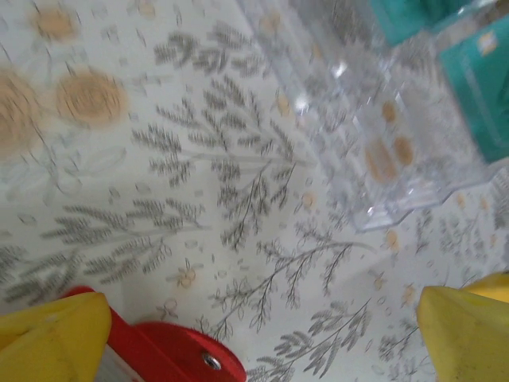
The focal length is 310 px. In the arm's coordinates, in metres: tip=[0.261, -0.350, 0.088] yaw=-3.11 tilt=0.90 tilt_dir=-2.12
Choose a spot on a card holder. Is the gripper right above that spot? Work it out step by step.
Card holder: pixel (179, 354)
Going straight down, the gripper lands at: (178, 294)
Error right in the image ≈ -0.004 m
Error up in the image ≈ -0.024 m
Image right, in the arm's axes = (cos(yaw), sin(yaw)) = (cos(-3.11), sin(-3.11)) = (-1.000, -0.032)
Image up, in the arm's axes = (-sin(yaw), cos(yaw)) = (0.032, -1.000)
Move = error right × image right + error up × image up = -0.004 × (-1.000, -0.032) + (-0.024) × (0.032, -1.000) = (0.003, 0.024) m
Goal = tip + move = (0.261, -0.350) + (0.003, 0.024) = (0.264, -0.326) m
Distance to move = √(0.003² + 0.024²) = 0.024 m
Lined up (within 0.02 m)? 0.024 ≥ 0.02, so no
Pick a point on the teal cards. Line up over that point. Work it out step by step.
Teal cards: pixel (477, 87)
Going straight down, the gripper lands at: (178, 294)
Error right in the image ≈ 0.172 m
Error up in the image ≈ 0.129 m
Image right, in the arm's axes = (cos(yaw), sin(yaw)) = (cos(-3.11), sin(-3.11)) = (-1.000, -0.032)
Image up, in the arm's axes = (-sin(yaw), cos(yaw)) = (0.032, -1.000)
Move = error right × image right + error up × image up = 0.172 × (-1.000, -0.032) + 0.129 × (0.032, -1.000) = (-0.168, -0.135) m
Goal = tip + move = (0.261, -0.350) + (-0.168, -0.135) = (0.093, -0.485) m
Distance to move = √((-0.168)² + (-0.135)²) = 0.216 m
Lined up before moving (within 0.02 m)? 0.216 ≥ 0.02, so no
